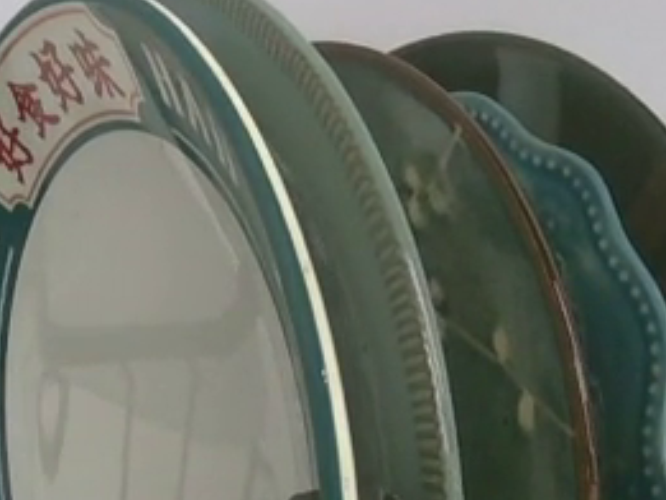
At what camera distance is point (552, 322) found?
19.2 centimetres

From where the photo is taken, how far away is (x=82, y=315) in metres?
0.245

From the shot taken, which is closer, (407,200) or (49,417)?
(407,200)

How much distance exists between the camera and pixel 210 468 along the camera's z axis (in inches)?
8.00

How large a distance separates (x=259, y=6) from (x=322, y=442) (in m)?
0.093

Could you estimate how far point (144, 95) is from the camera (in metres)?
0.198

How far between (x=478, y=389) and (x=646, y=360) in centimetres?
4.3

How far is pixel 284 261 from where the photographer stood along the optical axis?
14.1 centimetres

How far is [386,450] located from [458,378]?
0.182ft

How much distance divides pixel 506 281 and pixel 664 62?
0.422 m

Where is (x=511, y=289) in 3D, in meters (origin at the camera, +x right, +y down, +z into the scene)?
(0.036, 0.008, 0.200)

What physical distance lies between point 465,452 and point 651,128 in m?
0.092

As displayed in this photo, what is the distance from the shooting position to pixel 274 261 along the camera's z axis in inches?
5.65

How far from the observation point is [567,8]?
22.98 inches

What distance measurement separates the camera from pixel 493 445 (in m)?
0.199

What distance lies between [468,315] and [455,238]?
0.017 m

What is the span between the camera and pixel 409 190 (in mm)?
224

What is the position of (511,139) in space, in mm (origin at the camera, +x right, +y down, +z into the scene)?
(46, -28, 261)

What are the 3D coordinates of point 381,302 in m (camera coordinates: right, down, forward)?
(0.008, 0.009, 0.161)

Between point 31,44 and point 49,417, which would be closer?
point 31,44
